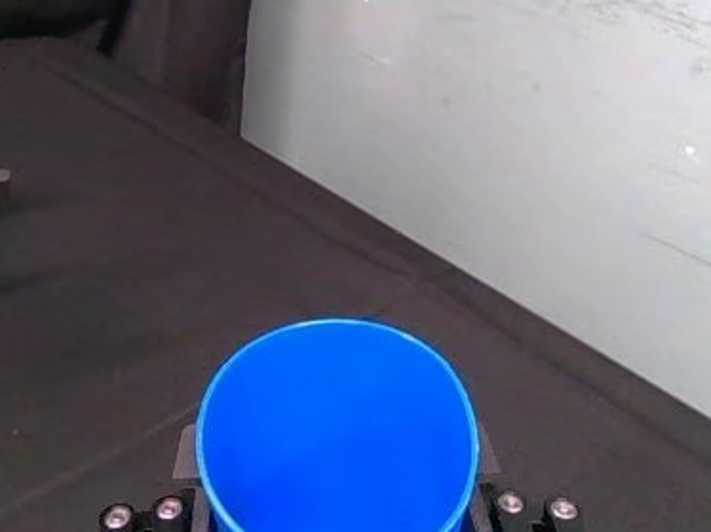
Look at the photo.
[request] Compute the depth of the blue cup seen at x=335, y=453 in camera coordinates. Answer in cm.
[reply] 19
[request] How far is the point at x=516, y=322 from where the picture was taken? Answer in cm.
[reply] 48
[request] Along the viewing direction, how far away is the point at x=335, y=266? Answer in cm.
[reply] 51
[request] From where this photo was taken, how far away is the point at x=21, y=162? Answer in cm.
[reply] 58
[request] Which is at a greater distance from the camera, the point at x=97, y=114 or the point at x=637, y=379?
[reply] point at x=97, y=114
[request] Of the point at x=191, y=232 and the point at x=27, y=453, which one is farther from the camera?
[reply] point at x=191, y=232
